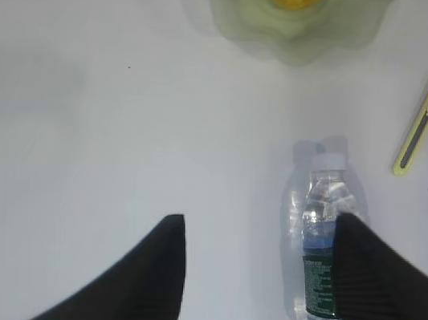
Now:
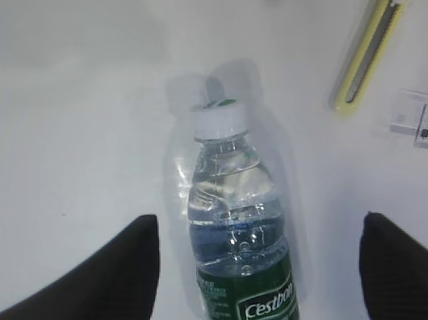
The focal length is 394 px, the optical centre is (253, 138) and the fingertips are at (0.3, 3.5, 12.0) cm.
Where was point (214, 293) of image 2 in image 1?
[321, 269]
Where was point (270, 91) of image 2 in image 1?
[352, 156]
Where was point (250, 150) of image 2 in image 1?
[345, 183]
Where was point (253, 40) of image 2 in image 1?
[345, 125]
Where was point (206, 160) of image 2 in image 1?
[318, 184]
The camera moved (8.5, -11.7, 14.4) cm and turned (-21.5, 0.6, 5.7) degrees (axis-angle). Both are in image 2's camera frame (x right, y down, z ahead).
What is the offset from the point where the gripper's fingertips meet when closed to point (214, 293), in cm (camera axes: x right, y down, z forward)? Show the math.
Match in image 1: (321, 269)
Lens distortion: small
Corrected for the turn = (321, 269) rotated by (21.5, -0.6, -5.7) degrees = (319, 110)
Parallax in y = 110 - 293 = -183 px
Pixels from centre = 110 - 138 = -28 px
Depth = (focal length · move down - pixels from centre · move ahead) / parallax = (394 · (-11.7) - (-28) · 14.4) / (-183) = (-4609.8 - (-403.2)) / (-183) = -4206.6 / (-183) = 23.0 cm
Right of the camera = (x - centre x) · depth / focal length = (214 - 253) · 23.0 / 394 = -2.3 cm
Down from the camera = (y - centre y) · depth / focal length = (293 - 138) · 23.0 / 394 = 9.0 cm
Offset = (right, down, depth) - fingertips = (-2.3, 9.0, 23.0) - (0.3, 3.5, 12.0) = (-2.6, 5.5, 11.0) cm
If I closed now, would that point be between the fingertips? no
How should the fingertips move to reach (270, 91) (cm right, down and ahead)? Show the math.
Match in image 1: (352, 156)
Lens distortion: small
Corrected for the turn = (352, 156) rotated by (21.5, -0.6, -5.7) degrees = (347, -7)
Parallax in y = -7 - 91 = -98 px
Pixels from centre = -7 - 138 = -145 px
Depth = (focal length · move down - pixels from centre · move ahead) / parallax = (394 · (-11.7) - (-145) · 14.4) / (-98) = (-4609.8 - (-2088)) / (-98) = -2521.8 / (-98) = 25.7 cm
Right of the camera = (x - centre x) · depth / focal length = (270 - 253) · 25.7 / 394 = 1.1 cm
Down from the camera = (y - centre y) · depth / focal length = (91 - 138) · 25.7 / 394 = -3.1 cm
Offset = (right, down, depth) - fingertips = (1.1, -3.1, 25.7) - (0.3, 3.5, 12.0) = (0.8, -6.6, 13.7) cm
If I closed now, would that point be between the fingertips? no
